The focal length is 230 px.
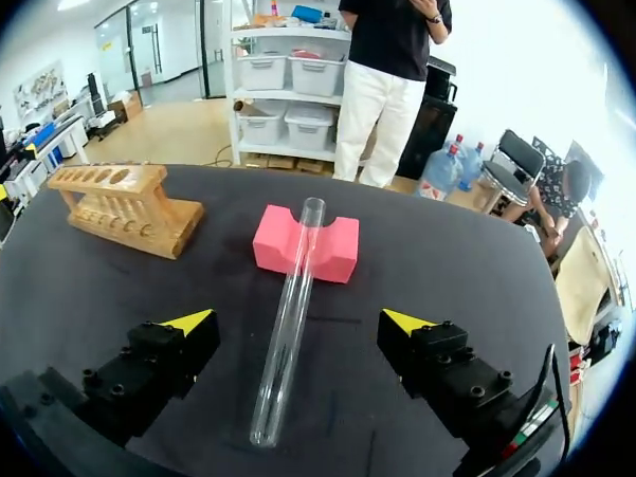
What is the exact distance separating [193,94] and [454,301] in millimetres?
4053

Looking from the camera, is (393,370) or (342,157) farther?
(342,157)

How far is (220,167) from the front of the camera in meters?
0.282

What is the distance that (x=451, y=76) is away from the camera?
119.5cm

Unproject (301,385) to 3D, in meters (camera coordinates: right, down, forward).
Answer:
(-0.011, 0.105, 0.134)

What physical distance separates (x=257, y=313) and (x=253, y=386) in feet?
0.194

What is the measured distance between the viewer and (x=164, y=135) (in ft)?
6.057

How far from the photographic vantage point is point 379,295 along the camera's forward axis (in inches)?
7.45

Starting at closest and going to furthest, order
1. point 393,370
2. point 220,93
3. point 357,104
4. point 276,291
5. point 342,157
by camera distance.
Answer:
point 393,370 → point 276,291 → point 357,104 → point 342,157 → point 220,93

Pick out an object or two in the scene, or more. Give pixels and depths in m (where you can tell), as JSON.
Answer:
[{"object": "tube", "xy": [289, 325]}, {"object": "pink block", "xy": [333, 245], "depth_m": 0.169}]

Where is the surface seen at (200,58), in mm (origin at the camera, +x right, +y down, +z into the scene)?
(-1630, -2582, 2075)

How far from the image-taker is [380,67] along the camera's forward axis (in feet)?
2.262

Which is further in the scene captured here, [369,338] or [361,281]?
[361,281]

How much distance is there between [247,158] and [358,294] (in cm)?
164.3

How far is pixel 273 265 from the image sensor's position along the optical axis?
18.5cm

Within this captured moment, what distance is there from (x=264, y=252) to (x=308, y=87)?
4.057 ft

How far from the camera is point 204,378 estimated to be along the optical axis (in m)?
0.125

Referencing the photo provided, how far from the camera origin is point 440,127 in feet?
4.207
